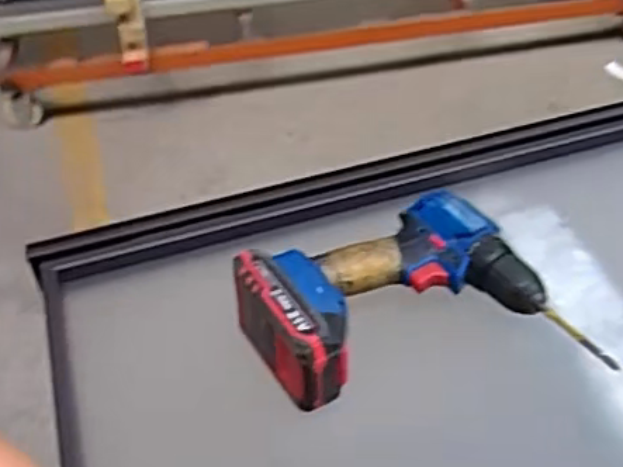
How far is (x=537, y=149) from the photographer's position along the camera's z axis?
2.683 feet

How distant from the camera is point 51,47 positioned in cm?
221.3

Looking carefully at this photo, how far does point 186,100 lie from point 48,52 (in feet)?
1.333

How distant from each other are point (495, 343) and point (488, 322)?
18 millimetres

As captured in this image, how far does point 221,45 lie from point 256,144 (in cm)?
28.9

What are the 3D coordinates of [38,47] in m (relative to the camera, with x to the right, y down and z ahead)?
(-0.728, -0.498, 2.218)

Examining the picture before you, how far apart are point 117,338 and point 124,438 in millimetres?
86

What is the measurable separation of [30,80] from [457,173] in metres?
1.668

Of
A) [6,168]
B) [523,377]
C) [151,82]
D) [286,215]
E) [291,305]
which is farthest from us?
[151,82]

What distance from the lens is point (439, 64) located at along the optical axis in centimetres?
244.9

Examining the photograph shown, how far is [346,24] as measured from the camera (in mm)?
2394

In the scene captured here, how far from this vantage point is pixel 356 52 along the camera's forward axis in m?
2.410

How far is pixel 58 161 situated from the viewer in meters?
2.175

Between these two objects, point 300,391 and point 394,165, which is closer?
point 300,391

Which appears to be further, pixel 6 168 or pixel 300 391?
pixel 6 168

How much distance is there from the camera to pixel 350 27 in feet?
7.872

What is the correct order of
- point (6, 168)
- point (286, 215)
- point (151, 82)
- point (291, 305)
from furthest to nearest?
point (151, 82) → point (6, 168) → point (286, 215) → point (291, 305)

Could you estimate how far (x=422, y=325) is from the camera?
704 millimetres

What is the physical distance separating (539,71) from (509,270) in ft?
6.183

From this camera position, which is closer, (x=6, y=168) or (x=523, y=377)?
(x=523, y=377)

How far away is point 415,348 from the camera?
2.315 feet

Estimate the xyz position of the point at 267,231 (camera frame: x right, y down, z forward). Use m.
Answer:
(-0.041, -0.002, 0.771)

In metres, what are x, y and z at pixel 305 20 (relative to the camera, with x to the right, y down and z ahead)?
(-0.016, -0.611, 2.335)
